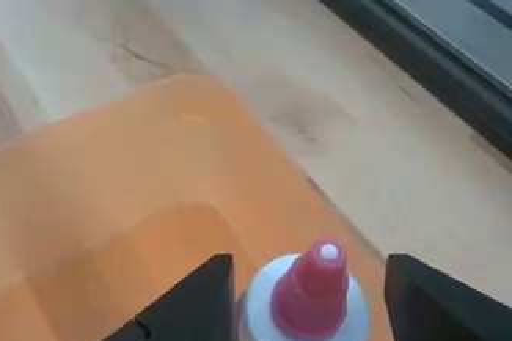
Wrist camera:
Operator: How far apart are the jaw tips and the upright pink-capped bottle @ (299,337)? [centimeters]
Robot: 1.4
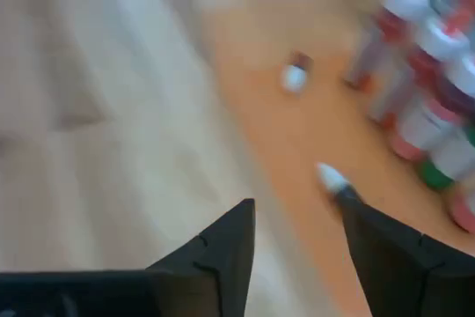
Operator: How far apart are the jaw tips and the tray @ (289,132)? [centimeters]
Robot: 15.1
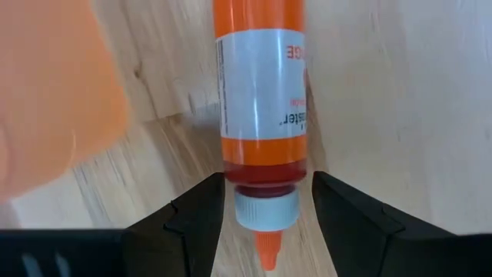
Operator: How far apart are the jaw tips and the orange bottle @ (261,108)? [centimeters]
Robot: 3.7
